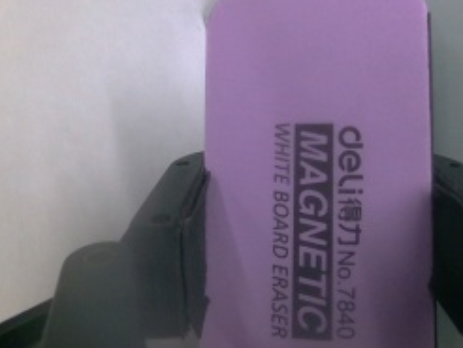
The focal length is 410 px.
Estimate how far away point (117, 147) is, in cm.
14.5
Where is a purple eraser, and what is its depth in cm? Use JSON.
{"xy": [319, 318], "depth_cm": 7.6}
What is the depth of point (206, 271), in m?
0.080
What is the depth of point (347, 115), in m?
0.079
